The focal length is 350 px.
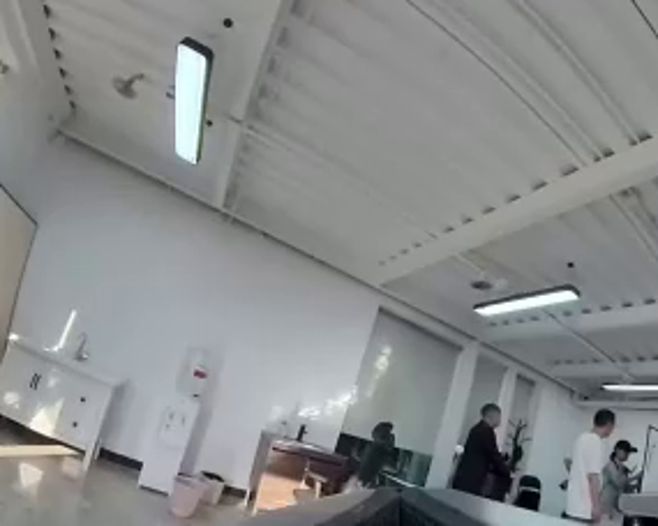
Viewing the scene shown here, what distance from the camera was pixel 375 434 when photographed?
2595 millimetres

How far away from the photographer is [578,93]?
4.803 ft

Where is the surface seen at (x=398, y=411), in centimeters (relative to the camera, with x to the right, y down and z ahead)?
(87.3, 195.5, 422.6)

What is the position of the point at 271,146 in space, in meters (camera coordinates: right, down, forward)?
(-0.487, -0.965, 2.922)

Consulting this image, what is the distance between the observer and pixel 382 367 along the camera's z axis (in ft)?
14.094

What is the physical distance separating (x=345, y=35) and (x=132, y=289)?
2.991 m

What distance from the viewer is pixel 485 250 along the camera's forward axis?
10.034 feet

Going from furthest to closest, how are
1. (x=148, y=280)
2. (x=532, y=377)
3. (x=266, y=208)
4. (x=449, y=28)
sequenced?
(x=532, y=377)
(x=266, y=208)
(x=148, y=280)
(x=449, y=28)

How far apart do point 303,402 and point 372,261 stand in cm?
184.4

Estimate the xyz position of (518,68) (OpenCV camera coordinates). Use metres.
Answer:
(0.898, -1.026, 1.520)

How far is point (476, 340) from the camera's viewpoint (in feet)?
15.731

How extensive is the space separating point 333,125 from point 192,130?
963 mm

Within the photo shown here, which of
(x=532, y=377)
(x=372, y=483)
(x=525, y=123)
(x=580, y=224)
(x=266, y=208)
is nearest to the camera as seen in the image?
(x=525, y=123)

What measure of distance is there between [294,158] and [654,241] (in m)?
2.949

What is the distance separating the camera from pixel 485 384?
4785 mm

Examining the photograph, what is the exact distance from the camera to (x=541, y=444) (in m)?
4.191

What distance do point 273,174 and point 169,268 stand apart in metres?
1.464

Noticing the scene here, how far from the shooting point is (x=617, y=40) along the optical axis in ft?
3.754

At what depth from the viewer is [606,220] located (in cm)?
206.5

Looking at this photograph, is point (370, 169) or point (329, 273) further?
point (329, 273)

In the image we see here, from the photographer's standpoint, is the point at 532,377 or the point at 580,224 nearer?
the point at 580,224

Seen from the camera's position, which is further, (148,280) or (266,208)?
(266,208)

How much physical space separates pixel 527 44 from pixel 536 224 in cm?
148.6
